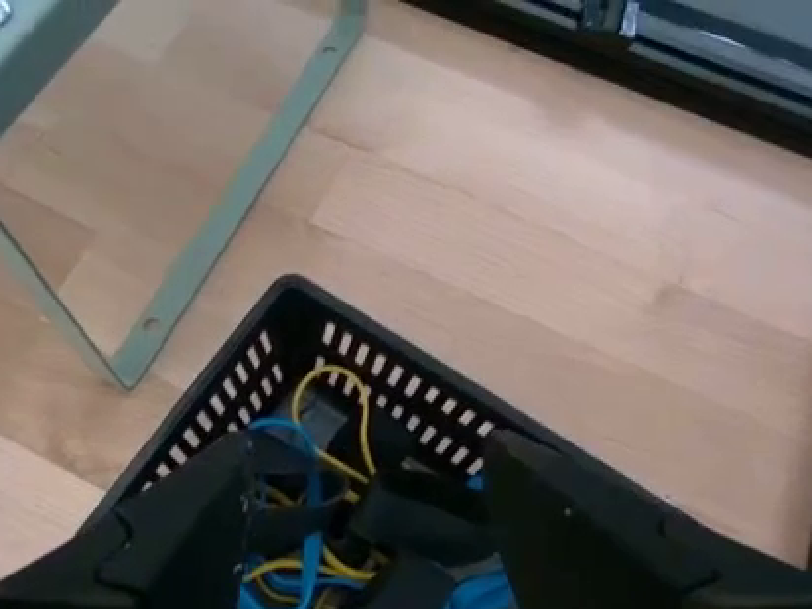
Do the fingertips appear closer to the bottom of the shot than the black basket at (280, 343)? yes
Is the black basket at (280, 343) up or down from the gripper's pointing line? down
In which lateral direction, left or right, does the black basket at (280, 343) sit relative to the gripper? left
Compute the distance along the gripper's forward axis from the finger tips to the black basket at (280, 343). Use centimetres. 12.2
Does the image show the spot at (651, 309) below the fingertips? no
